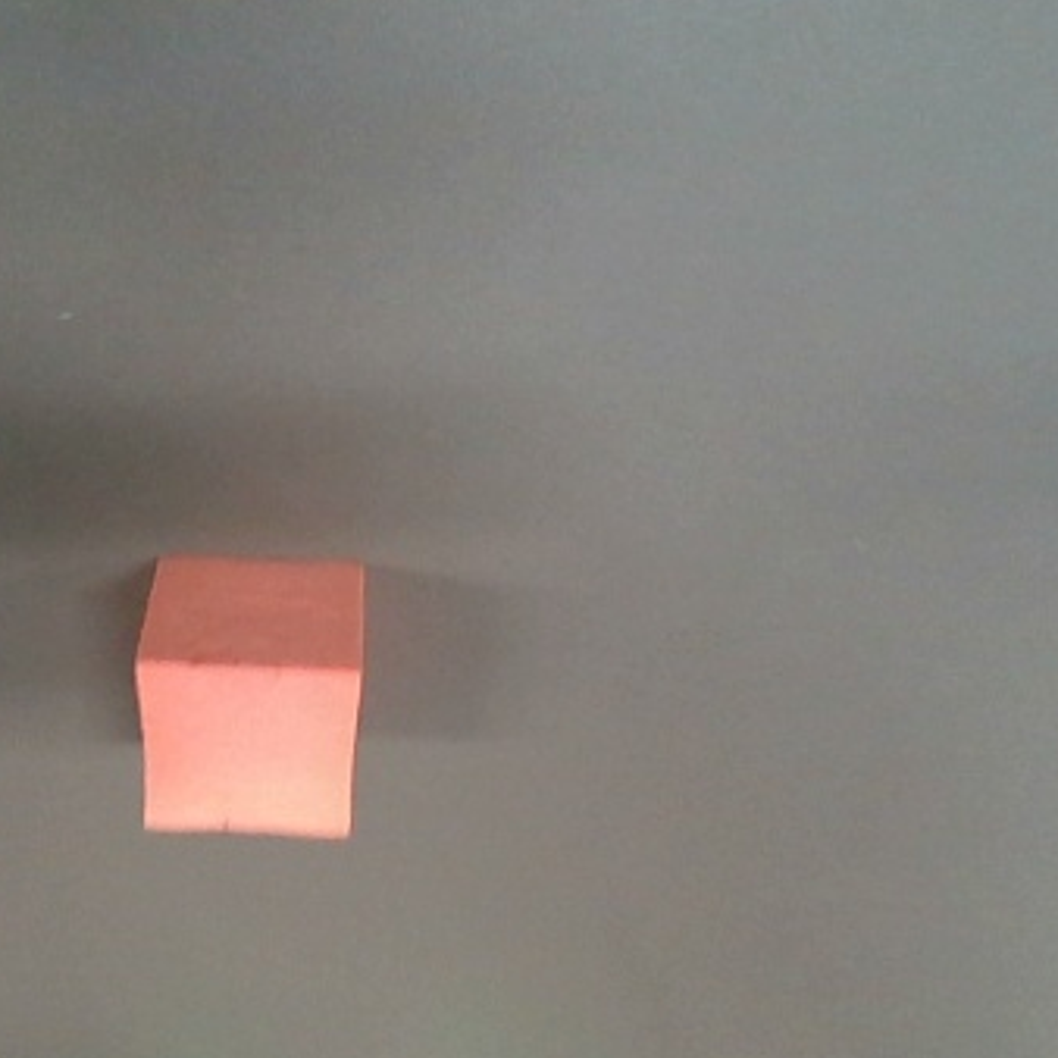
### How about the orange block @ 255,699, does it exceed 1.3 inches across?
yes

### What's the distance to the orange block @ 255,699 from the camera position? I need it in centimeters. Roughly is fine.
33

